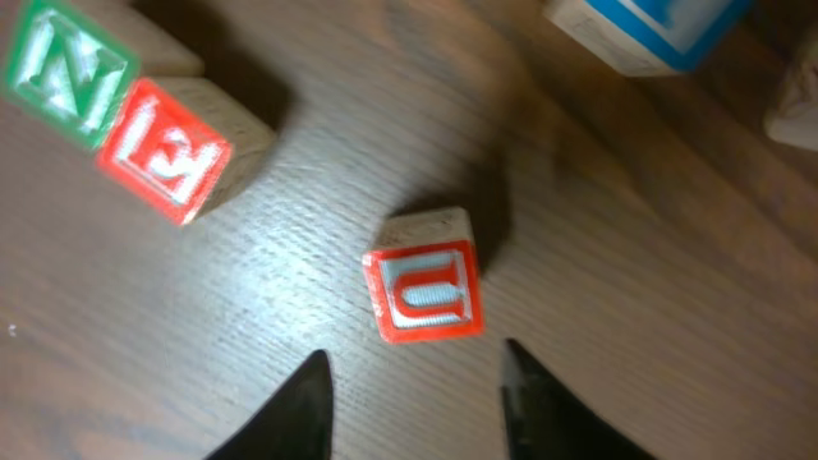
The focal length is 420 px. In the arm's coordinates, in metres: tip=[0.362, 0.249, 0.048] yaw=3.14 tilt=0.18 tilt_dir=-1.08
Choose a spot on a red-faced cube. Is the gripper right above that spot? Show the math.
Red-faced cube: pixel (418, 260)
Going straight down, the gripper lands at: (412, 326)
Offset right in the picture ≈ 0.002 m
Offset up in the picture ≈ 0.020 m
Picture right, in the arm's axes = (cos(yaw), sin(yaw)) = (cos(3.14), sin(3.14)) = (-1.000, 0.002)
Picture up, in the arm's axes = (-sin(yaw), cos(yaw)) = (-0.002, -1.000)
Move = offset right × picture right + offset up × picture up = 0.002 × (-1.000, 0.002) + 0.020 × (-0.002, -1.000) = (-0.002, -0.020) m
Target = tip + move = (0.362, 0.249) + (-0.002, -0.020) = (0.360, 0.229) m
Length of the move = √((-0.002)² + (-0.020)²) = 0.02010 m
Lined up (within 0.02 m)? 0.02010 ≥ 0.02, so no
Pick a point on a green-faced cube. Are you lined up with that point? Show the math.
Green-faced cube: pixel (72, 69)
Going straight down, the gripper lands at: (412, 326)
Offset right in the picture ≈ -0.087 m
Offset up in the picture ≈ 0.070 m
Picture right, in the arm's axes = (cos(yaw), sin(yaw)) = (cos(3.14), sin(3.14)) = (-1.000, 0.002)
Picture up, in the arm's axes = (-sin(yaw), cos(yaw)) = (-0.002, -1.000)
Move = offset right × picture right + offset up × picture up = -0.087 × (-1.000, 0.002) + 0.070 × (-0.002, -1.000) = (0.087, -0.070) m
Target = tip + move = (0.362, 0.249) + (0.087, -0.070) = (0.449, 0.179) m
Length of the move = √(0.087² + (-0.070)²) = 0.112 m
Lined up (within 0.02 m)? 0.112 ≥ 0.02, so no
